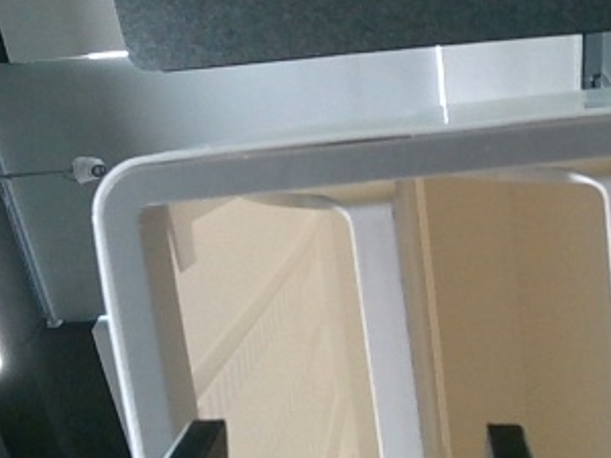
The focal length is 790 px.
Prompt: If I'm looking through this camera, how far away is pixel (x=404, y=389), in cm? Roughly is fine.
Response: 21 cm.

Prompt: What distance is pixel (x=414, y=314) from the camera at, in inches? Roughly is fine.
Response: 8 in.

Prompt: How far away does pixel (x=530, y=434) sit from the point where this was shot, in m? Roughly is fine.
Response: 0.37 m.

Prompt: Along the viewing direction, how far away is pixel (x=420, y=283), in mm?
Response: 218 mm.

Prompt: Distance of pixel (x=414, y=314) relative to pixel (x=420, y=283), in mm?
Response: 10 mm.

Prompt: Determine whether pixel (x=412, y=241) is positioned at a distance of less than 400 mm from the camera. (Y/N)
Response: Y.

